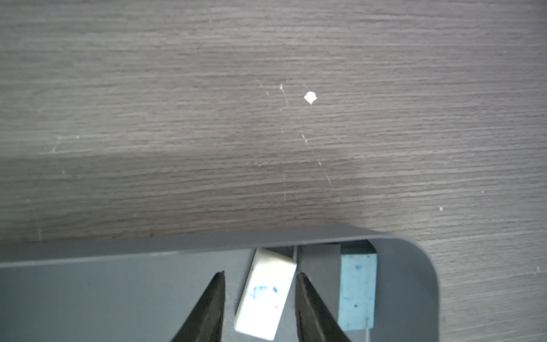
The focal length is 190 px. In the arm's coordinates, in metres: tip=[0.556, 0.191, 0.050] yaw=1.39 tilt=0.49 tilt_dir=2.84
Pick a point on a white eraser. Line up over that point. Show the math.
White eraser: pixel (266, 295)
Where the gripper would land: (264, 257)
Offset right in the picture ≈ 0.000 m
Offset up in the picture ≈ -0.013 m
Picture right, in the arm's axes = (cos(yaw), sin(yaw)) = (cos(1.39), sin(1.39)) = (0.180, 0.984)
Picture up, in the arm's axes = (-sin(yaw), cos(yaw)) = (-0.984, 0.180)
Move = offset right × picture right + offset up × picture up = 0.000 × (0.180, 0.984) + (-0.013) × (-0.984, 0.180) = (0.013, -0.002) m
Target = tip + move = (0.556, 0.191) + (0.013, -0.002) = (0.569, 0.189) m
Distance to move = √(0.013² + (-0.002)²) = 0.013 m
Lined up before the move (within 0.02 m)? 0.013 < 0.02, so yes
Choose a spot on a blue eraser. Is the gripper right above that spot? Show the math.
Blue eraser: pixel (356, 290)
Where the gripper would land: (264, 257)
Offset right in the picture ≈ 0.056 m
Offset up in the picture ≈ -0.015 m
Picture right, in the arm's axes = (cos(yaw), sin(yaw)) = (cos(1.39), sin(1.39)) = (0.180, 0.984)
Picture up, in the arm's axes = (-sin(yaw), cos(yaw)) = (-0.984, 0.180)
Move = offset right × picture right + offset up × picture up = 0.056 × (0.180, 0.984) + (-0.015) × (-0.984, 0.180) = (0.025, 0.052) m
Target = tip + move = (0.556, 0.191) + (0.025, 0.052) = (0.581, 0.243) m
Distance to move = √(0.025² + 0.052²) = 0.058 m
Lined up (within 0.02 m)? 0.058 ≥ 0.02, so no
